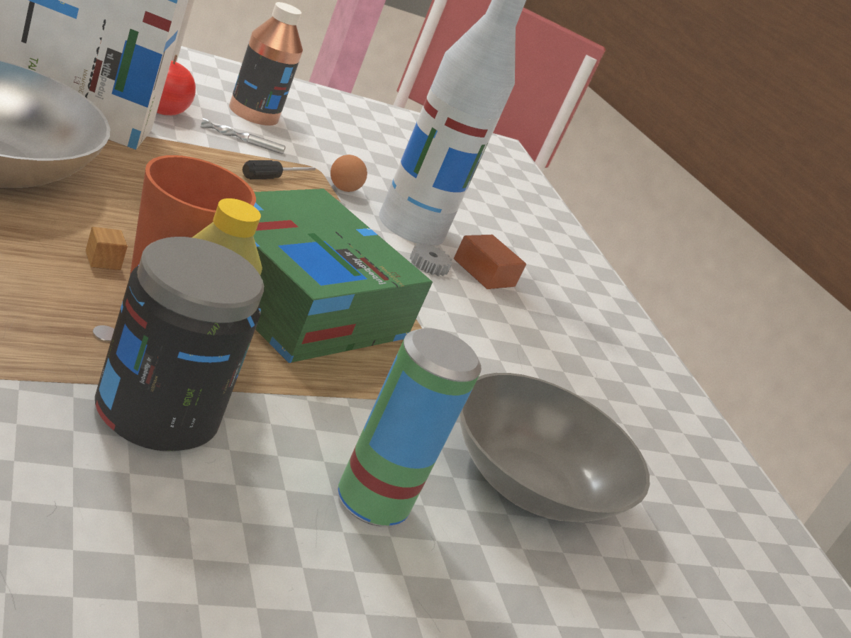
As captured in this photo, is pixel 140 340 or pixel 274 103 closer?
pixel 140 340

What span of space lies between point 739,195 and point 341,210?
4157 mm

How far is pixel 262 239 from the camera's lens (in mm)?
858

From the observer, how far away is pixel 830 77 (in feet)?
14.608

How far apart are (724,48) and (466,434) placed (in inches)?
180.78

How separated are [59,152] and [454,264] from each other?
0.402 m

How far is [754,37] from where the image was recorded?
4810 millimetres

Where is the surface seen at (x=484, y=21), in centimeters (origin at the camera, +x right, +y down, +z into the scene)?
(5.6, -28.7, 103.0)

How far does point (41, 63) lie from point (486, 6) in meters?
1.642

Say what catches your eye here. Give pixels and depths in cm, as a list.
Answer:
- ball (348, 173): 112.9 cm
- block (489, 261): 108.2 cm

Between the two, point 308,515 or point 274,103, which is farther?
point 274,103

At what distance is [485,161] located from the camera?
1.410 metres

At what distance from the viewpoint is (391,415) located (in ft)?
2.218

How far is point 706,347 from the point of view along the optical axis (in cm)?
344.0

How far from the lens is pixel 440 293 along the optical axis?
104.2 cm

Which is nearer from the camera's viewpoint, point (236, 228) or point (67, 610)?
point (67, 610)

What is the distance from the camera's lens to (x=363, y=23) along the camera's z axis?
129.75 inches

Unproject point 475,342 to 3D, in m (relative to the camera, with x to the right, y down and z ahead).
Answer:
(0.046, 0.021, 0.987)
